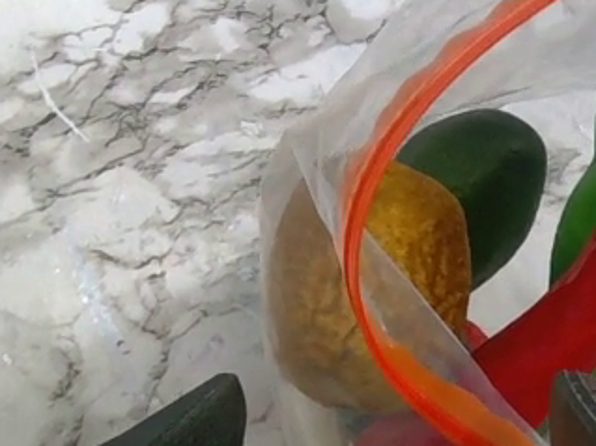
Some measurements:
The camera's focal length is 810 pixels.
From the lens, the point at (x=15, y=172) is about 329 mm away.
The point at (x=256, y=137) and the point at (x=109, y=15) sit about 78 mm from each other.
The depth of the point at (x=256, y=137) is 379 mm.
Of the point at (x=85, y=415) and the point at (x=198, y=53), the lower depth value goes to the point at (x=85, y=415).
Relative to the camera, the point at (x=109, y=15) sits at a depth of 366 mm.
The estimated depth of the point at (x=184, y=293) from the camera is 342 mm.
